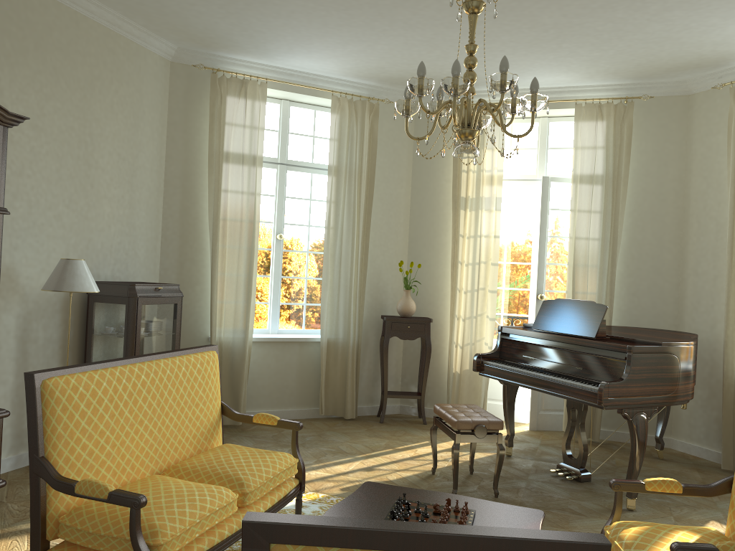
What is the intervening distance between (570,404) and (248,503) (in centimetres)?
313

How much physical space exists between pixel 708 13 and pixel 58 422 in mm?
4988

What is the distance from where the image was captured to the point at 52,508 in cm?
252

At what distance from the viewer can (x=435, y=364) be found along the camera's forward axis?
7.09 meters

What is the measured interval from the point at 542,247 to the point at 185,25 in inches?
161

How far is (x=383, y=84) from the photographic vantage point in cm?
682

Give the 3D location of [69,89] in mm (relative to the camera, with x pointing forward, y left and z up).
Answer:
(4947, 2318, 1448)

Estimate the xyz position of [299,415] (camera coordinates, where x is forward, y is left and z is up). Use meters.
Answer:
(6.69, 0.71, -1.48)

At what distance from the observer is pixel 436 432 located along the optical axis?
16.5 feet

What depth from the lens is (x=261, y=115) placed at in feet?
20.6

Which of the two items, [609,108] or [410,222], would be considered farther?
[410,222]

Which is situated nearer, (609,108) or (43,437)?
(43,437)

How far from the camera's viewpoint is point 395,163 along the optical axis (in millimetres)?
7133

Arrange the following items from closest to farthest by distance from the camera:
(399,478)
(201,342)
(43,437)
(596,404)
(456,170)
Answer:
(43,437) → (596,404) → (399,478) → (201,342) → (456,170)

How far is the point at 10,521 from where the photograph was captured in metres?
3.71

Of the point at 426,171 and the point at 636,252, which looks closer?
the point at 636,252

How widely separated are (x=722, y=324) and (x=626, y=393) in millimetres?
2178

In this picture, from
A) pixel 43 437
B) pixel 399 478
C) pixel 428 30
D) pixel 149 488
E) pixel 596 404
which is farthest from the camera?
pixel 428 30

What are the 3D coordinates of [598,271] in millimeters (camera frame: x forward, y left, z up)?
(6419, -2327, 40)

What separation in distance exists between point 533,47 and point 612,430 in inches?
150

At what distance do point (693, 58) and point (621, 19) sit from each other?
117 cm

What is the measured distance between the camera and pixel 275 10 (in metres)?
5.03

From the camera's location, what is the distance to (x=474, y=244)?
679 cm
